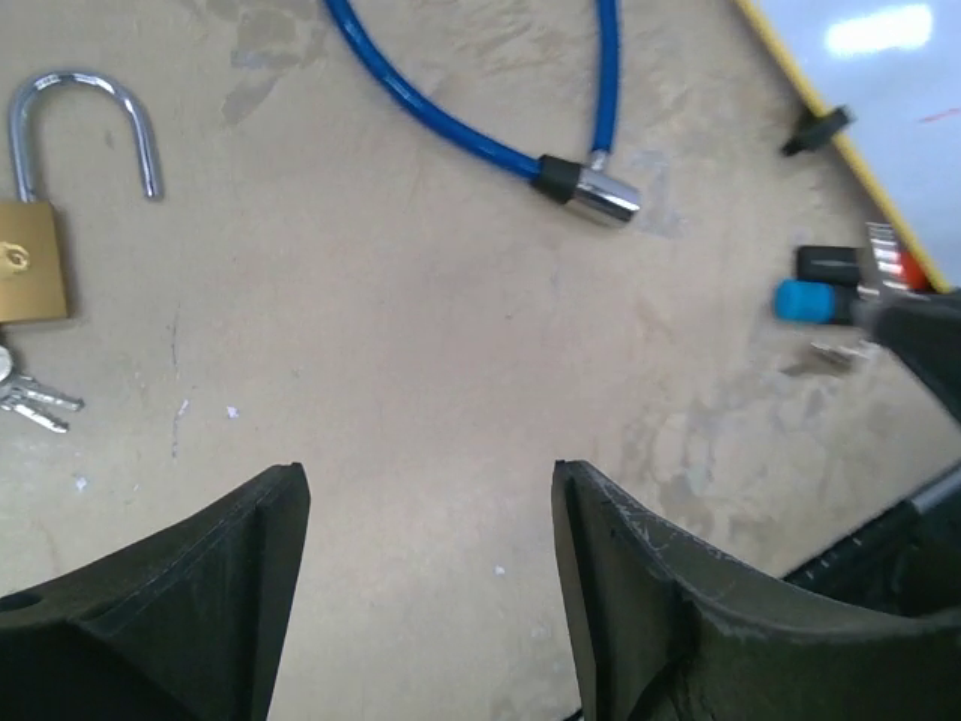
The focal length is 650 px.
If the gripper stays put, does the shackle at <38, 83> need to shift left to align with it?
nope

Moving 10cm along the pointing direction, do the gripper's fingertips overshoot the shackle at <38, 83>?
nope

